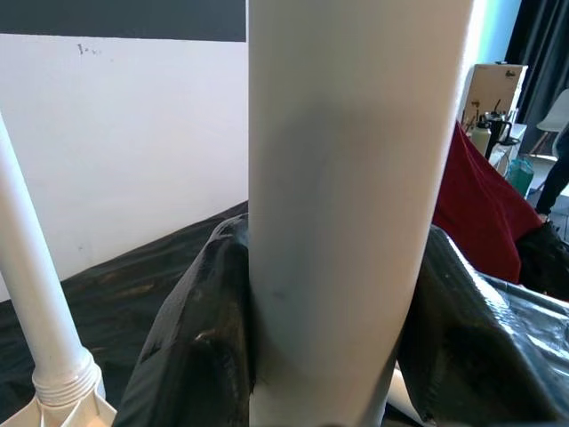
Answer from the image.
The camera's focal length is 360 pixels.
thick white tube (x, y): [347, 205]
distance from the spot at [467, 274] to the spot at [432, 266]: 0.6 cm
